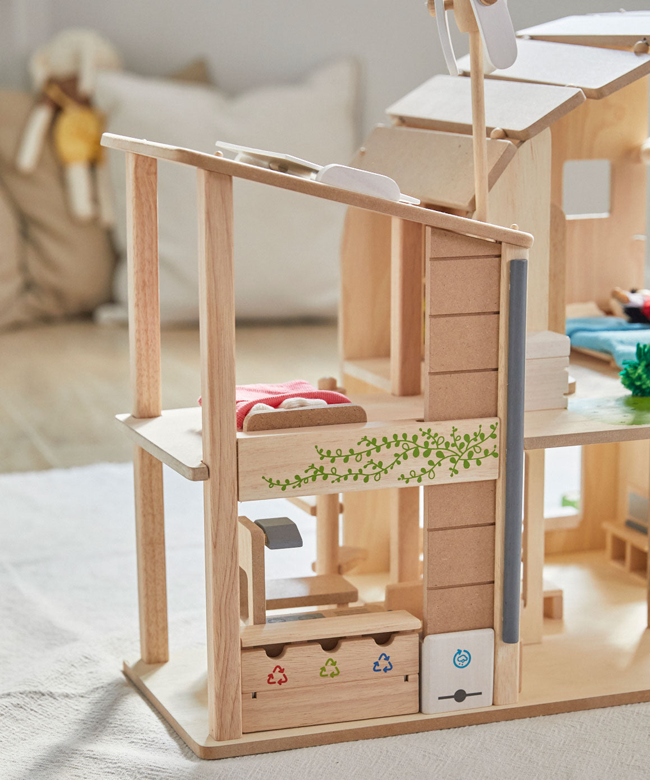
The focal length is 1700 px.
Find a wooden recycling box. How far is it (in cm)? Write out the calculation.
Position in the image: (329, 670)
Edges: (242, 682), (418, 656)
Apparent size = sqrt((418 - 242)**2 + (682 - 656)**2) = 178 px
Actual size ~ 13.5 cm
Distance from the camera = focal length * actual size / apparent size = 1700 * 13.5 / 178 = 128.9 cm
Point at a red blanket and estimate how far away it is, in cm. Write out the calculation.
Position in the image: (279, 396)
Edges: (199, 402), (346, 396)
Apparent size = sqrt((346 - 199)**2 + (402 - 396)**2) = 147 px
Actual size ~ 11.6 cm
Distance from the camera = focal length * actual size / apparent size = 1700 * 11.6 / 147 = 134.1 cm
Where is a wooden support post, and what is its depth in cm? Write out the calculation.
Position in the image: (221, 454)
Edges: (213, 173), (225, 738)
Apparent size = sqrt((225 - 213)**2 + (738 - 173)**2) = 565 px
Actual size ~ 40.4 cm
Distance from the camera = focal length * actual size / apparent size = 1700 * 40.4 / 565 = 121.6 cm
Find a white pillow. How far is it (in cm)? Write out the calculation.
Position in the image: (261, 211)
Edges: (189, 84), (294, 316)
Apparent size = sqrt((294 - 189)**2 + (316 - 84)**2) = 255 px
Actual size ~ 40.3 cm
Distance from the camera = focal length * actual size / apparent size = 1700 * 40.3 / 255 = 268.7 cm
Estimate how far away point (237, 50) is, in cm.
271.4
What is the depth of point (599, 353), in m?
1.565
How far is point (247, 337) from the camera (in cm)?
271.9
